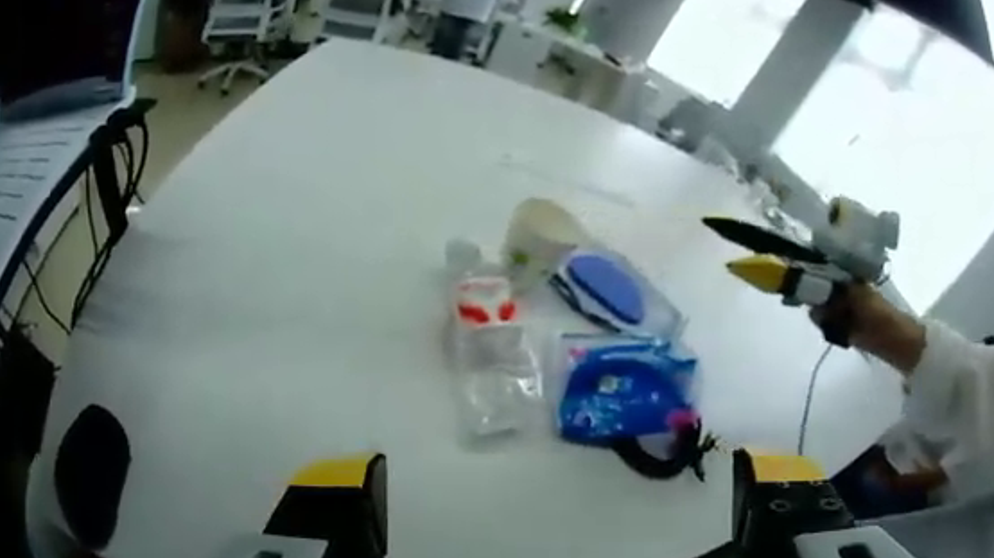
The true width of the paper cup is 0.083 metres.
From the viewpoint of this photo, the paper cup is 0.333 metres away.
